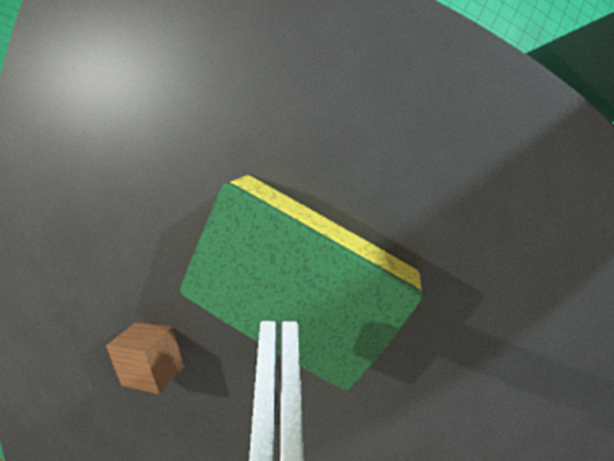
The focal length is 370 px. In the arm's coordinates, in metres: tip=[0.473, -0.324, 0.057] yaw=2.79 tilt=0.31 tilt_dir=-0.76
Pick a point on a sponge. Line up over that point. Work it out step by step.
Sponge: pixel (300, 279)
Spot straight below the gripper: (295, 307)
Offset right in the picture ≈ 0.002 m
Offset up in the picture ≈ 0.015 m
Picture right, in the arm's axes = (cos(yaw), sin(yaw)) = (cos(2.79), sin(2.79)) = (-0.939, 0.344)
Picture up, in the arm's axes = (-sin(yaw), cos(yaw)) = (-0.344, -0.939)
Move = offset right × picture right + offset up × picture up = 0.002 × (-0.939, 0.344) + 0.015 × (-0.344, -0.939) = (-0.007, -0.013) m
New position = tip + move = (0.473, -0.324) + (-0.007, -0.013) = (0.466, -0.337) m
Length of the move = √((-0.007)² + (-0.013)²) = 0.015 m
Lined up before the move (within 0.02 m)? 0.015 < 0.02, so yes
